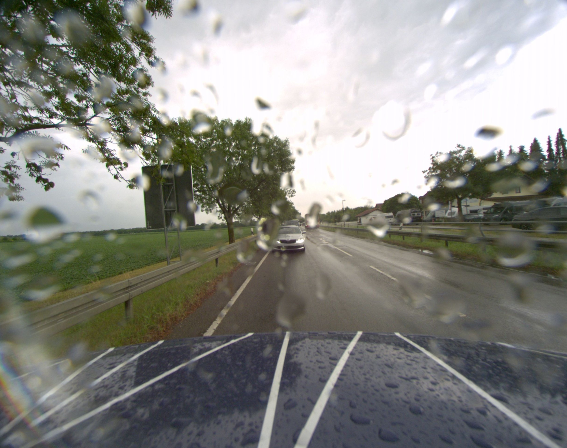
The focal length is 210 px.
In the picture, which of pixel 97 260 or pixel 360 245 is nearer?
pixel 360 245

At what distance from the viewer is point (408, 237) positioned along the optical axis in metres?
13.0

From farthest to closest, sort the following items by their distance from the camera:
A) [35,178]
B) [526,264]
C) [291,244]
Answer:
[291,244] > [526,264] > [35,178]

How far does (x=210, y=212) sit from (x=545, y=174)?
6063 centimetres

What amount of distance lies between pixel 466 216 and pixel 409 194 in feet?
66.5

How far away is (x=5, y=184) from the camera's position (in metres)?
5.53

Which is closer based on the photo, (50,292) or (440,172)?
(50,292)

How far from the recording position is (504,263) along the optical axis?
678cm

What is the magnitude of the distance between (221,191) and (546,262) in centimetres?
2380

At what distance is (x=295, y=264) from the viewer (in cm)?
841

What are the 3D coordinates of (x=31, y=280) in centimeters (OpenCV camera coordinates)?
(-1518, 341, 1314)

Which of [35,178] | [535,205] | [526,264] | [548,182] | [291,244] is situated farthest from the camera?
[548,182]

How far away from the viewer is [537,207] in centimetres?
2086

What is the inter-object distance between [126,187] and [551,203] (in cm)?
3236

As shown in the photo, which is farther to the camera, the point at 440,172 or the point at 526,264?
the point at 440,172

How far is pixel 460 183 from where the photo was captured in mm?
24385

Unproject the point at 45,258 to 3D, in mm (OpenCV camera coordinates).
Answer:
(-28680, 4167, 26219)

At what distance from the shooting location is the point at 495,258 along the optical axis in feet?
24.3

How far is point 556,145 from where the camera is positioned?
123 feet

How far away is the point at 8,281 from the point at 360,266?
2024 cm

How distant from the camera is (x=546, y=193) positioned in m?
34.9

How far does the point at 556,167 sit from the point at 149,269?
64586 mm

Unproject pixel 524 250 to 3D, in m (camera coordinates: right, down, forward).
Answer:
(7.55, 0.82, 6.42)
